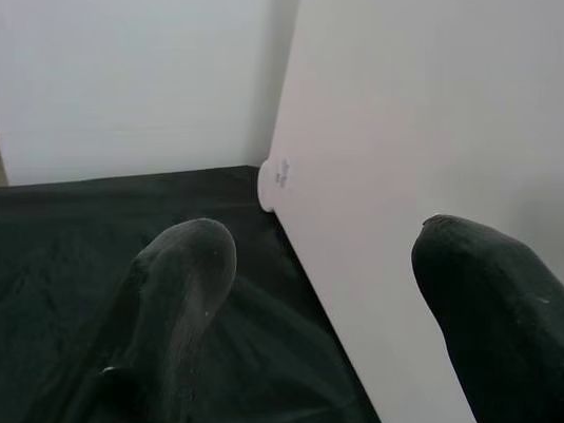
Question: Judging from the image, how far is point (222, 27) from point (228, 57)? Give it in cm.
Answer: ~3.2 centimeters

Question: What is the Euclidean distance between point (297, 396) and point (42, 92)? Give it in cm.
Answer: ~36.9 centimeters

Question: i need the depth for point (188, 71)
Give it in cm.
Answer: ~46.3 centimeters

